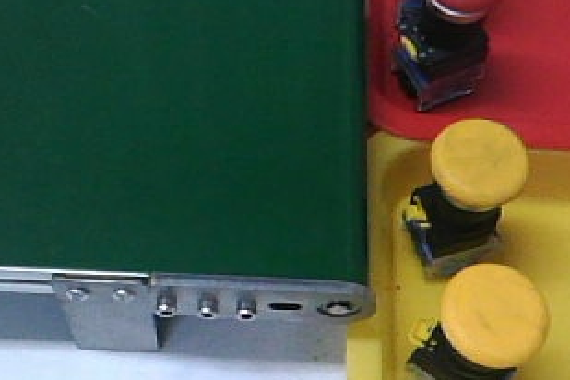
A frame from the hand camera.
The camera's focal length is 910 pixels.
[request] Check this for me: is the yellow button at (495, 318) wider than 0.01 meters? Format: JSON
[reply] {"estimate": true}
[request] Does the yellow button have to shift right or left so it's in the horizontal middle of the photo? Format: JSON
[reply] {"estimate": "left"}
